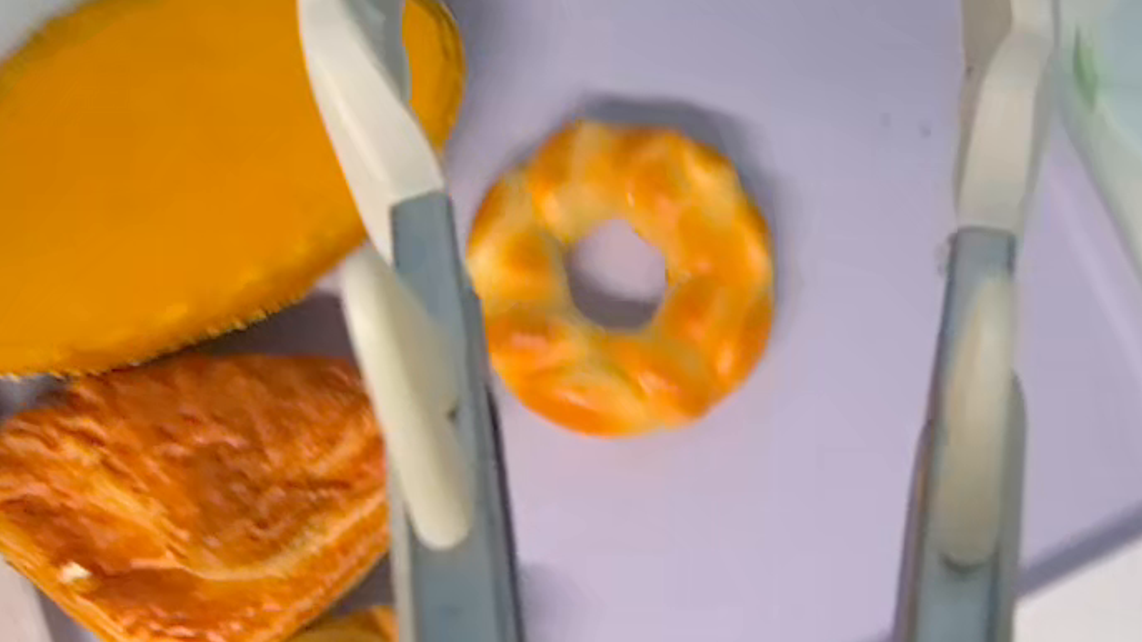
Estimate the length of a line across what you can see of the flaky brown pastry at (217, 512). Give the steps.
Real size ≈ 9.1 cm
Opposite edges: (105, 373), (307, 623)
Size in pixels = sqrt((307 - 105)^2 + (623 - 373)^2) = 321 px
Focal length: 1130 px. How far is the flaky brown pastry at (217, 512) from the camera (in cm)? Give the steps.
Depth = focal length * real size / size in pixels = 1130 * 9.1 / 321 = 32.0 cm
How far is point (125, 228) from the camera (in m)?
0.326
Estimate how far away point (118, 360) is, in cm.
33.3
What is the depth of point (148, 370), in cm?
33.7
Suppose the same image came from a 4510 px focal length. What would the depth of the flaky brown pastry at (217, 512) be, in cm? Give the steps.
Depth = focal length * real size / size in pixels = 4510 * 9.1 / 321 = 127.9 cm
